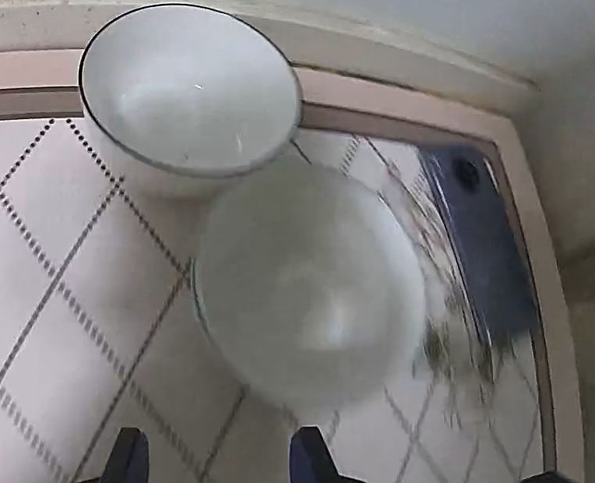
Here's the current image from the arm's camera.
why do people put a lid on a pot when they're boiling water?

it keeps the heat in so the water boils faster.

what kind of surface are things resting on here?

it's a pale surface with a diamond pattern of dark lines and a raised light-coloured border.

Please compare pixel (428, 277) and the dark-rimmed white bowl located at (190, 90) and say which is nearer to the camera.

the dark-rimmed white bowl located at (190, 90)

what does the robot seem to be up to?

probably moving or stacking bowls

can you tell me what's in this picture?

two white bowls, one with a dark rim and the other blurry, sit near a dark blue phone-like object on a diamond-patterned surface, with dark gripper tips at the bottom edge.

